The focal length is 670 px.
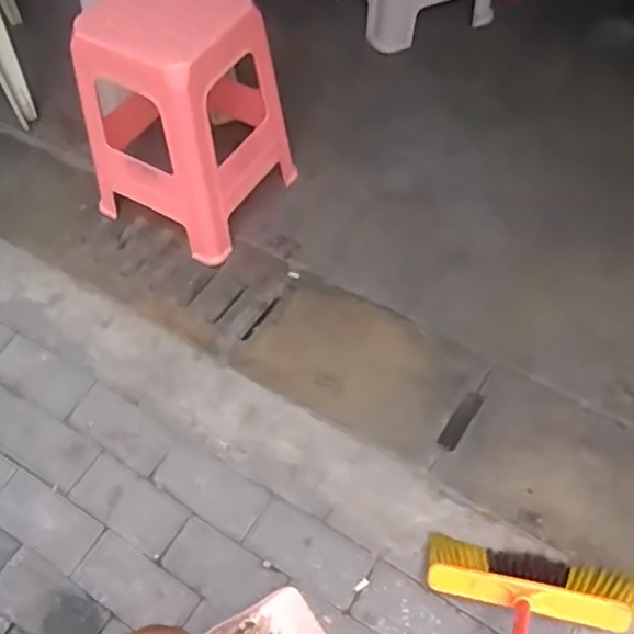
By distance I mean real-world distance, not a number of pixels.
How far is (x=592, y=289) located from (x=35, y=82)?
1.516m

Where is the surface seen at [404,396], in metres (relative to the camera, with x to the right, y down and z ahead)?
(0.176, 0.164, 1.353)

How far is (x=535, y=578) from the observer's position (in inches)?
44.11

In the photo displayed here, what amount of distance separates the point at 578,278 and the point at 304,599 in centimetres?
95.7

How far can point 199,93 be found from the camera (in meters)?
1.313

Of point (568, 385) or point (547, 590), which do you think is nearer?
point (547, 590)

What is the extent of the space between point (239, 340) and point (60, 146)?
763 mm

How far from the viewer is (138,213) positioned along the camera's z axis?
1.657 metres

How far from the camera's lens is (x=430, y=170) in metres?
1.692

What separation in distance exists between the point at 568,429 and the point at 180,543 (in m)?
0.813

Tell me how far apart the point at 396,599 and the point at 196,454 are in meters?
0.490

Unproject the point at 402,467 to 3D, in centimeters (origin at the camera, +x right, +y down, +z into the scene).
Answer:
(16.6, 29.6, 128.4)

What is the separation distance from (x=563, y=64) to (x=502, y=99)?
0.170 metres

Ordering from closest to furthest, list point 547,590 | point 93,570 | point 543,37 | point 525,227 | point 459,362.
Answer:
point 547,590 < point 93,570 < point 459,362 < point 525,227 < point 543,37

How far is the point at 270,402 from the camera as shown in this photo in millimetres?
1376

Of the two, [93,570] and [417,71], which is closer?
[93,570]

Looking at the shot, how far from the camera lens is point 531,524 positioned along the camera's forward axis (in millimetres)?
1225

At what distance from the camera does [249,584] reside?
120.4 centimetres

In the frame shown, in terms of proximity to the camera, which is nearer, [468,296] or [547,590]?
[547,590]

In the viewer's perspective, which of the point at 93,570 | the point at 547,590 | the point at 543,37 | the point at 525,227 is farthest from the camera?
the point at 543,37

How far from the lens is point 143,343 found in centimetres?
143.4

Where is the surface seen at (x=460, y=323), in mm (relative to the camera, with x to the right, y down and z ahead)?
(308, 18, 1467)

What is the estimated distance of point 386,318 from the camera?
1472mm
